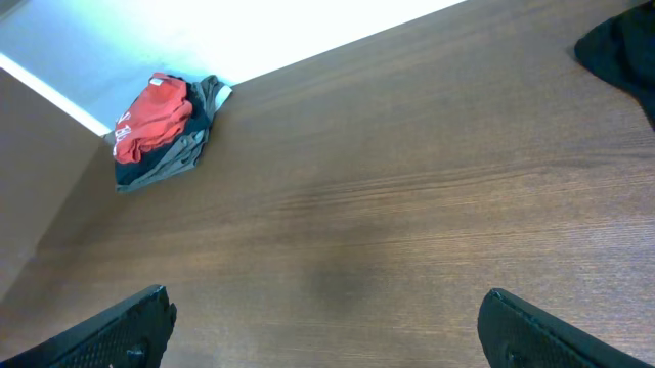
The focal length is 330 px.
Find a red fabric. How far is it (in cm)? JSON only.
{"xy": [150, 123], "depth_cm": 73.8}
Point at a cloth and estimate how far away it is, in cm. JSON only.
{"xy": [615, 50], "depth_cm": 41.3}
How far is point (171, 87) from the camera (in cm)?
79.0
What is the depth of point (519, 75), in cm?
48.2
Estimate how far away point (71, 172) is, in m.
0.996
